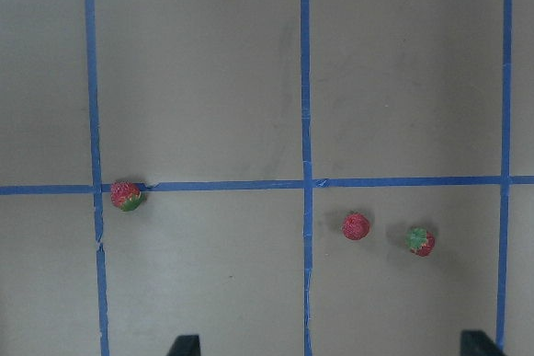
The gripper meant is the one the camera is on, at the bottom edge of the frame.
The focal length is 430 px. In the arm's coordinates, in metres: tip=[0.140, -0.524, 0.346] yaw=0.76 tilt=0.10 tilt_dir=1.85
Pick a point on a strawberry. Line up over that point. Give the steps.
Strawberry: pixel (127, 197)
Where the gripper would land: (296, 232)
Offset right in the picture ≈ -0.185 m
Offset up in the picture ≈ 0.048 m
Picture right, in the arm's axes = (cos(yaw), sin(yaw)) = (cos(0.76), sin(0.76)) = (0.725, 0.689)
Picture up, in the arm's axes = (-sin(yaw), cos(yaw)) = (-0.689, 0.725)
Move = offset right × picture right + offset up × picture up = -0.185 × (0.725, 0.689) + 0.048 × (-0.689, 0.725) = (-0.167, -0.093) m
Goal = tip + move = (0.140, -0.524) + (-0.167, -0.093) = (-0.027, -0.617) m
Length of the move = √((-0.167)² + (-0.093)²) = 0.191 m
Already lined up (within 0.02 m)? 0.191 ≥ 0.02, so no
